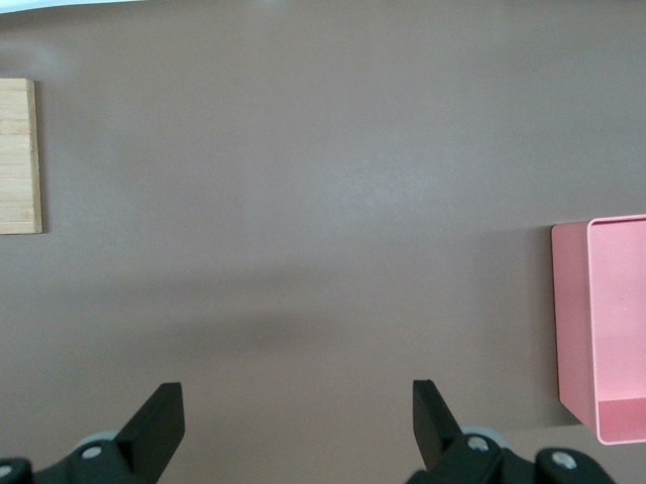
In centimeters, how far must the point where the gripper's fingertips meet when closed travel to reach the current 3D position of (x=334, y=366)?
50.0

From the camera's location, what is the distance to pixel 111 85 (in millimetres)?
613

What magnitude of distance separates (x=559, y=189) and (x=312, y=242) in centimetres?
41.1

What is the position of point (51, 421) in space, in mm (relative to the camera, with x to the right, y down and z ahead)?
(-453, 296, 640)

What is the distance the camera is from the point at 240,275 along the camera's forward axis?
633mm

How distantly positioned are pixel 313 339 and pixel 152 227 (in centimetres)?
31.7

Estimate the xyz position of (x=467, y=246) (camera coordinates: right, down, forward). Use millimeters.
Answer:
(231, 5, 633)

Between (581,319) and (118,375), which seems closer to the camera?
(581,319)

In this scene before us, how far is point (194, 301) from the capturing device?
634 millimetres

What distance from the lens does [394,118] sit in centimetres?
62.0

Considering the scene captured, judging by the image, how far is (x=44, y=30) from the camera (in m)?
0.608

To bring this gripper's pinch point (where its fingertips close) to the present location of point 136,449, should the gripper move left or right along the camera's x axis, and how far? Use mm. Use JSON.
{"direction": "left", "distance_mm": 45}

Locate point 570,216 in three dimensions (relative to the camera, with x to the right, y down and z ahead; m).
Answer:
(0.400, -0.045, 0.632)

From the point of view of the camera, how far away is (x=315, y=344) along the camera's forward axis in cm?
64.0

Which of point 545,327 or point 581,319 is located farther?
point 545,327

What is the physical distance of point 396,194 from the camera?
2.059ft

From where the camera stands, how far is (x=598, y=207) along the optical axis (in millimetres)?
632

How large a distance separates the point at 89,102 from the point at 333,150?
1.298ft

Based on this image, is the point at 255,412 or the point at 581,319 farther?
the point at 255,412

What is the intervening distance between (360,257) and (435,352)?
0.201 m

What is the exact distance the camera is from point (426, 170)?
626 mm

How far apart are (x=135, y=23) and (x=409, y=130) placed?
0.463 metres

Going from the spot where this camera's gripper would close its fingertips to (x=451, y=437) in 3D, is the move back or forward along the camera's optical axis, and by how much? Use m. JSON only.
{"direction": "back", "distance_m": 0.050}

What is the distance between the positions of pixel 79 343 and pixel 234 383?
26.3 centimetres

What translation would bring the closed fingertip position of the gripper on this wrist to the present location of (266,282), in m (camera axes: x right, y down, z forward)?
(-0.084, 0.004, 0.470)
